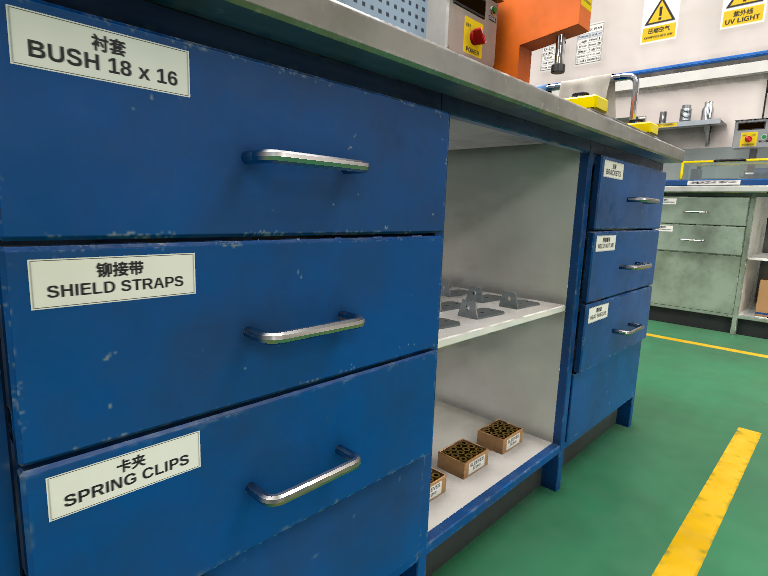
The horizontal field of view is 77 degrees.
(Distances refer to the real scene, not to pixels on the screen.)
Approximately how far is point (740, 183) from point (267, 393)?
3166 mm

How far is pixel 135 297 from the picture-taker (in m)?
0.39

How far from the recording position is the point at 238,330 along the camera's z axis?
0.47m

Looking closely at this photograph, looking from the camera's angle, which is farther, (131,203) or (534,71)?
(534,71)

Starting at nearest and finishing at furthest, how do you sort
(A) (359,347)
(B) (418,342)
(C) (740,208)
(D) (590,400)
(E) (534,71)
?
(A) (359,347), (B) (418,342), (D) (590,400), (C) (740,208), (E) (534,71)

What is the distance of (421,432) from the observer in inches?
27.73

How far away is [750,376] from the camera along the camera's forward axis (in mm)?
2085

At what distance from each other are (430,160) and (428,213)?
69mm

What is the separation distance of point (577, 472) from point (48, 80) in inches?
52.43

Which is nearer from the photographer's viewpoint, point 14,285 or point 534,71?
point 14,285

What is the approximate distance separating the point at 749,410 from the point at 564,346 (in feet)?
3.60

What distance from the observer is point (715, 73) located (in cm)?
327.6

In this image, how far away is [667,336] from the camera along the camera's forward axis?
2739 millimetres

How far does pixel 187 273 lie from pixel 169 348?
0.07 meters

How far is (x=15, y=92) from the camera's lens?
0.32 meters

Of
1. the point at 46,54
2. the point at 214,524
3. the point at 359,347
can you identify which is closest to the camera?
the point at 46,54

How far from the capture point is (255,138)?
452mm

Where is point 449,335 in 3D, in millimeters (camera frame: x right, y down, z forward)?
(107, 78, 797)

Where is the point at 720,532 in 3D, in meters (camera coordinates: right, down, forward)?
(0.717, 0.521, 1.037)

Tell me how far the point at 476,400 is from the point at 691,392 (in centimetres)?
109.8

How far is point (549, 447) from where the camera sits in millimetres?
1134

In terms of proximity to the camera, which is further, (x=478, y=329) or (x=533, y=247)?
(x=533, y=247)

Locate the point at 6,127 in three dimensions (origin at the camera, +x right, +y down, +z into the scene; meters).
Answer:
(-0.249, -0.106, 0.321)
